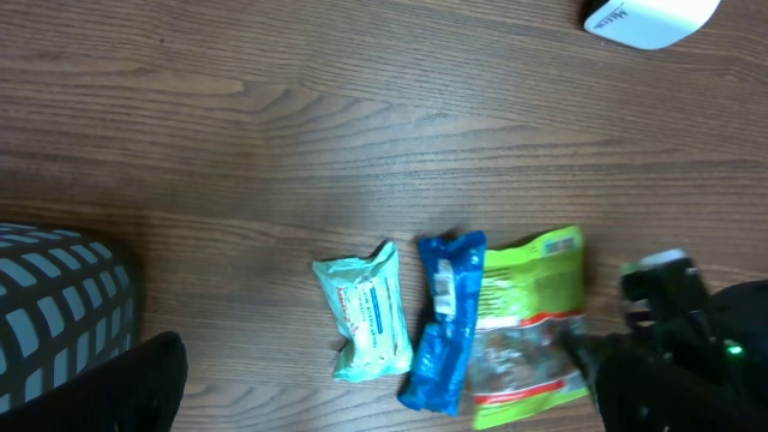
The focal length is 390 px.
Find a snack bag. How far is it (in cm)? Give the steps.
Location: (358, 280)
Edges: (355, 258), (376, 376)
Span in pixels = sqrt((376 - 355)^2 + (376 - 258)^2) = 120 px
True span: about 11.3 cm
Depth = focal length * true span / span in pixels = 390 * 11.3 / 120 = 36.7 cm
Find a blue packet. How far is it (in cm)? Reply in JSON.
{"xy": [451, 257], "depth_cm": 34.4}
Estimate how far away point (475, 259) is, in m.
0.339
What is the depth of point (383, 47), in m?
0.352
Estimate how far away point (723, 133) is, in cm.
41.1
